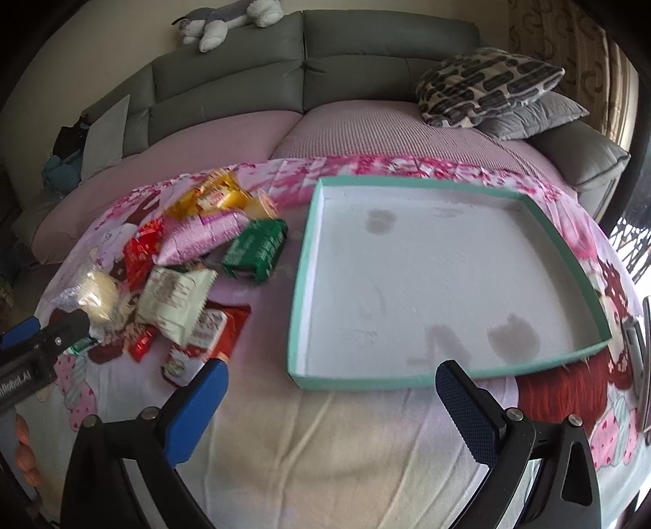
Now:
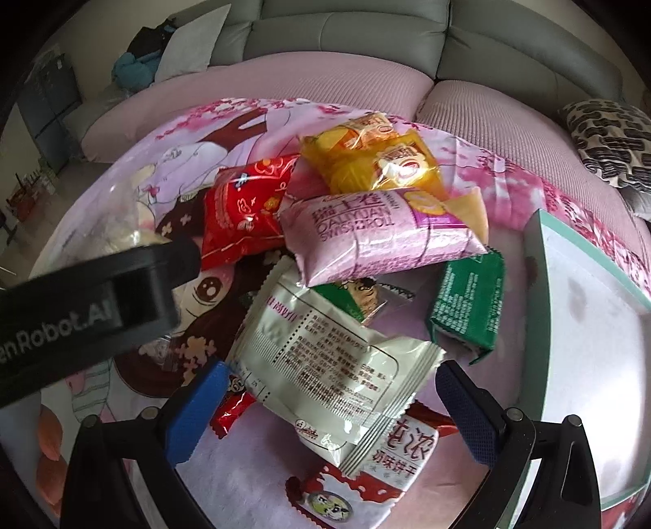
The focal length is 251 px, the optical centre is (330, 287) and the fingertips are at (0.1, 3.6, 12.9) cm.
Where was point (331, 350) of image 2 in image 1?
[168, 284]
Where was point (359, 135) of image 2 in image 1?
[200, 190]
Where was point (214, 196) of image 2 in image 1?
[126, 248]
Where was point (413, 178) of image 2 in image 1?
[220, 202]
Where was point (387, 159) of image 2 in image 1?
[202, 198]
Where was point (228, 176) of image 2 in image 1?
[132, 236]
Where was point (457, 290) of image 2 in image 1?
[239, 247]
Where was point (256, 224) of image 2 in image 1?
[147, 255]
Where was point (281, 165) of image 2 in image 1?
[155, 223]
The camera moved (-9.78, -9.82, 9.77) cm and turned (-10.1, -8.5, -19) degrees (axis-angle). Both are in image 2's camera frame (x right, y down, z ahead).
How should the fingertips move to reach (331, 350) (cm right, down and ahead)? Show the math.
Same point in image 1: (168, 284)
Lens distortion: too large to triangulate
Depth: about 9.4 cm
Right of the camera = (x - centre x) * depth / focal length = (331 - 330) * 9.4 / 251 = 0.0 cm
Down from the camera = (y - centre y) * depth / focal length = (350 - 287) * 9.4 / 251 = 2.4 cm
From the fingertips = (right, down, depth) - fingertips = (0.0, 2.4, 9.4) - (0.1, 3.6, 12.9) = (-0.1, -1.2, -3.5) cm
Is that point where the fingertips would close? no
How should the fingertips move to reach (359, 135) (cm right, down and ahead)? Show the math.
Same point in image 1: (200, 190)
Lens distortion: too large to triangulate
Depth: about 17.9 cm
Right of the camera: about 2.4 cm
Down from the camera: about -12.6 cm
From the fingertips = (right, down, depth) - fingertips = (2.4, -12.6, 17.9) - (0.1, 3.6, 12.9) = (2.3, -16.2, 5.0) cm
Is that point where the fingertips would close? no
